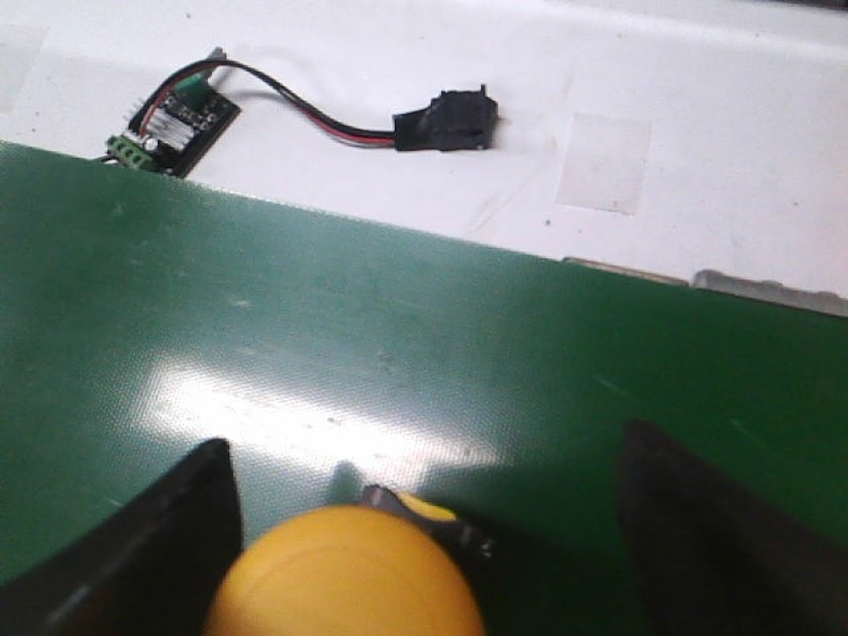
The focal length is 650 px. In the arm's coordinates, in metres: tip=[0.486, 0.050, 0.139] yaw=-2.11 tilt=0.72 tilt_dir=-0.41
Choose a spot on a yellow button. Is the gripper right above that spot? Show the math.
Yellow button: pixel (342, 570)
Going straight down, the gripper lands at: (457, 498)
Error right in the image ≈ -0.008 m
Error up in the image ≈ -0.013 m
Image right, in the arm's axes = (cos(yaw), sin(yaw)) = (cos(-2.11), sin(-2.11)) = (-0.513, -0.858)
Image up, in the arm's axes = (-sin(yaw), cos(yaw)) = (0.858, -0.513)
Move = error right × image right + error up × image up = -0.008 × (-0.513, -0.858) + (-0.013) × (0.858, -0.513) = (-0.007, 0.014) m
New position = tip + move = (0.486, 0.050) + (-0.007, 0.014) = (0.479, 0.064) m
Length of the move = √((-0.007)² + 0.014²) = 0.016 m
Lined up (within 0.02 m)? 0.016 < 0.02, so yes
